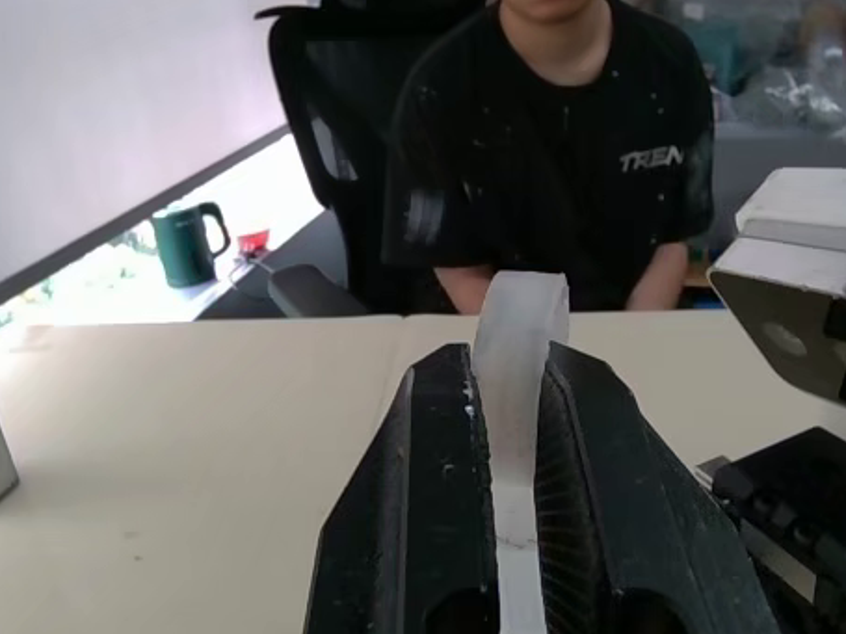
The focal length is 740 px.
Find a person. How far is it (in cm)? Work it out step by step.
Location: (566, 123)
Opposite edges: (402, 89), (709, 89)
Span in the image = 709 - 402 = 307 px
True span ≈ 41.0 cm
Distance from the camera = focal length × true span / span in the image = 740 × 41.0 / 307 = 98.8 cm
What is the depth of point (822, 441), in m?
0.152
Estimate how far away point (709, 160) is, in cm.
101.6
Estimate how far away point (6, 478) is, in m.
0.479
